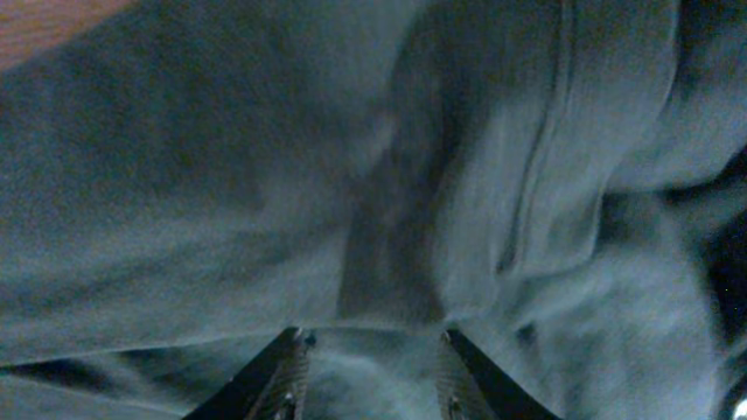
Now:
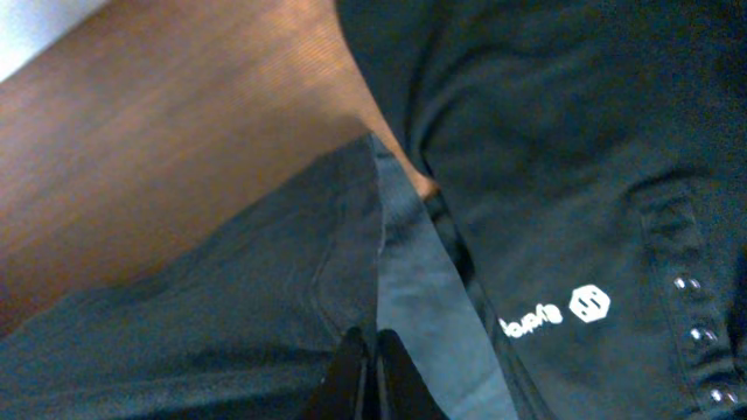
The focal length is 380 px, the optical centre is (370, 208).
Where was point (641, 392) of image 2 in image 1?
out of view
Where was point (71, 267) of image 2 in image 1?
out of view
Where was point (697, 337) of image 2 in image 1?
out of view
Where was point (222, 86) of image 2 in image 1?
out of view
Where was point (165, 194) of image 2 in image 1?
out of view
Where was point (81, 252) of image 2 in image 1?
out of view
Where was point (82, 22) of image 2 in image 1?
out of view
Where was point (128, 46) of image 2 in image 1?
out of view
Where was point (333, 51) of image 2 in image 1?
out of view
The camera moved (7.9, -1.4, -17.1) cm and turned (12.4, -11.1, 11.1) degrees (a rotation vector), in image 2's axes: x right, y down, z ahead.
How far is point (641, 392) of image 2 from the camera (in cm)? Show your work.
Same point in image 1: out of view, so can't triangulate
Depth by eye ≈ 25.3 cm
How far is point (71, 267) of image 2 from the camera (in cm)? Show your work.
Same point in image 1: out of view, so can't triangulate
Depth by eye ≈ 37.0 cm
